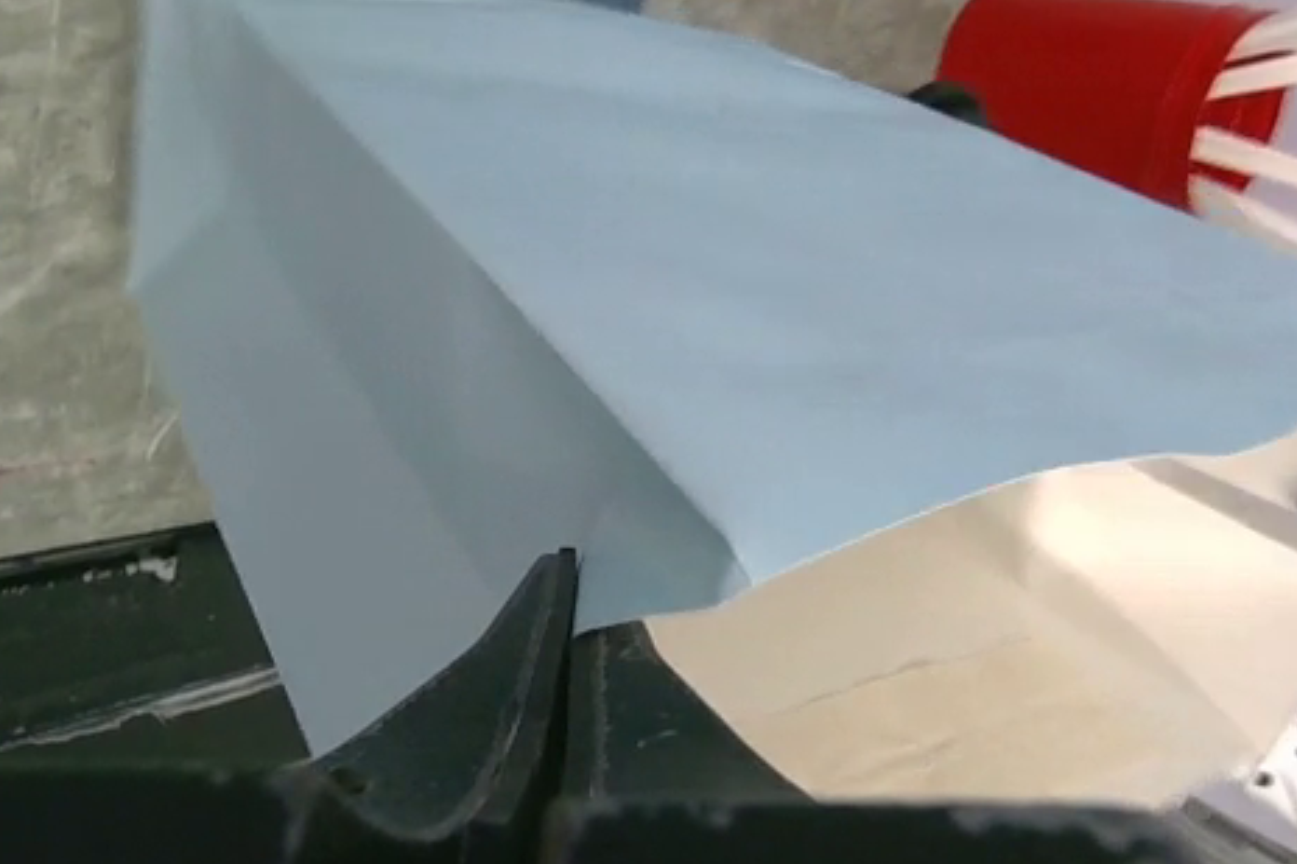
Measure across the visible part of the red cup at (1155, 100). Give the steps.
Actual span ≈ 18.0 cm
Opposite edges: (940, 78), (1279, 114)
Span in the image = √((1279 - 940)² + (114 - 78)²) = 341 px
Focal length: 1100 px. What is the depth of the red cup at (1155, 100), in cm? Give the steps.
Distance = focal length × actual span / span in the image = 1100 × 18.0 / 341 = 58.1 cm
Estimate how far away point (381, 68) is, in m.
0.246
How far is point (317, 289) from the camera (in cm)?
22.7
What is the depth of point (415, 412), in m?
0.188
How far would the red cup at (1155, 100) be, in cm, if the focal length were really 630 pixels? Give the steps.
Distance = focal length × actual span / span in the image = 630 × 18.0 / 341 = 33.3 cm
